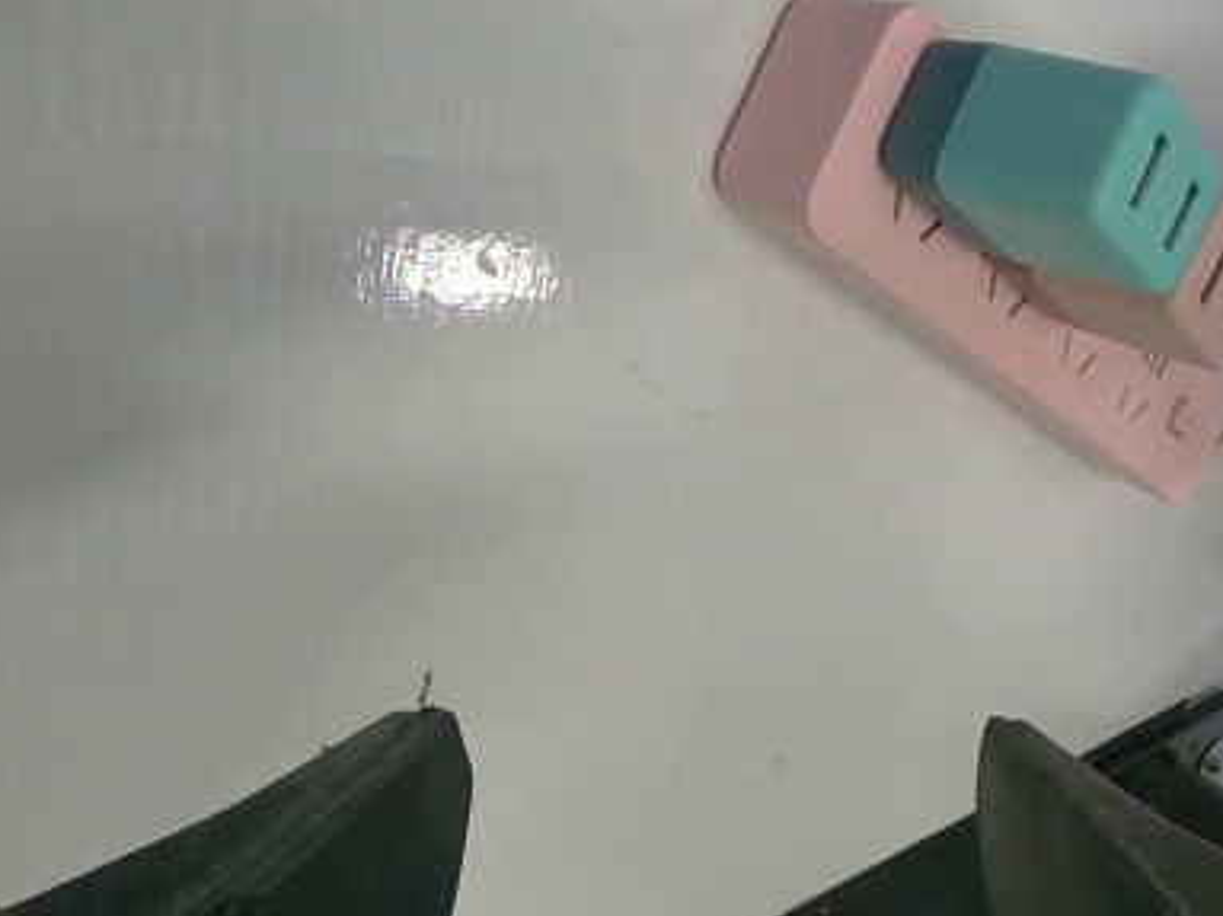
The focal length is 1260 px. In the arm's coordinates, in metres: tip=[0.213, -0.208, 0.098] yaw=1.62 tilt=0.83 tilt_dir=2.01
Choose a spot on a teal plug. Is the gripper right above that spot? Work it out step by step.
Teal plug: pixel (1071, 167)
Going straight down, the gripper lands at: (331, 463)
Gap right in the picture ≈ 0.102 m
Gap up in the picture ≈ 0.041 m
Picture right, in the arm's axes = (cos(yaw), sin(yaw)) = (cos(1.62), sin(1.62)) = (-0.049, 0.999)
Picture up, in the arm's axes = (-sin(yaw), cos(yaw)) = (-0.999, -0.049)
Move = gap right × picture right + gap up × picture up = 0.102 × (-0.049, 0.999) + 0.041 × (-0.999, -0.049) = (-0.046, 0.100) m
New position = tip + move = (0.213, -0.208) + (-0.046, 0.100) = (0.167, -0.108) m
Length of the move = √((-0.046)² + 0.100²) = 0.110 m
Lined up (within 0.02 m)? 0.110 ≥ 0.02, so no
